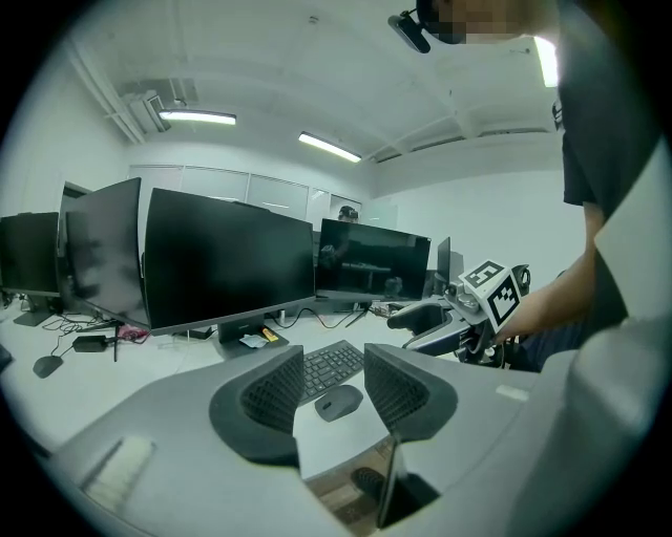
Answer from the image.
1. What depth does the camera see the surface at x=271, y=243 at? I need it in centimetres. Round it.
49 centimetres
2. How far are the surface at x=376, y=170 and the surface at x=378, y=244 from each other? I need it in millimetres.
4076 millimetres
